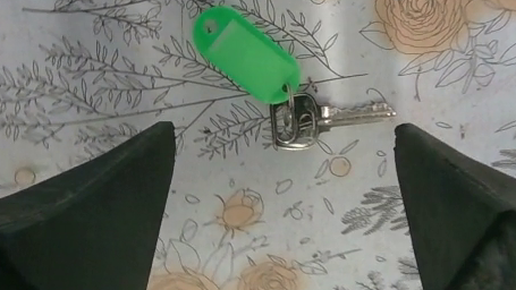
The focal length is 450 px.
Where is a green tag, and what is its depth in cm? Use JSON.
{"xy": [228, 41], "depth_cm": 17.5}
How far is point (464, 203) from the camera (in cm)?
9.2
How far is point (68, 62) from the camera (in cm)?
17.5
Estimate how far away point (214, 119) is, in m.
0.183
